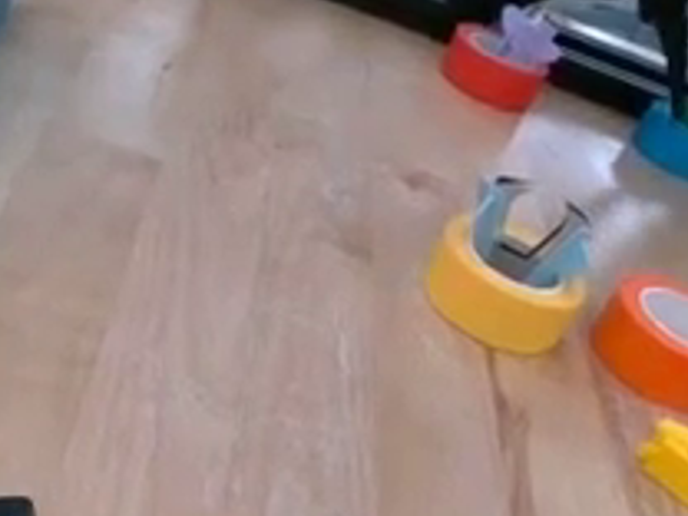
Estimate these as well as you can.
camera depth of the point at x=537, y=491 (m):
0.357
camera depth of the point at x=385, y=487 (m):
0.329
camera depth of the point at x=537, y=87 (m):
0.658
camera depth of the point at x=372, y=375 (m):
0.375
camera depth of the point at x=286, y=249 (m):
0.422
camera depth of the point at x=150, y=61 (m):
0.522
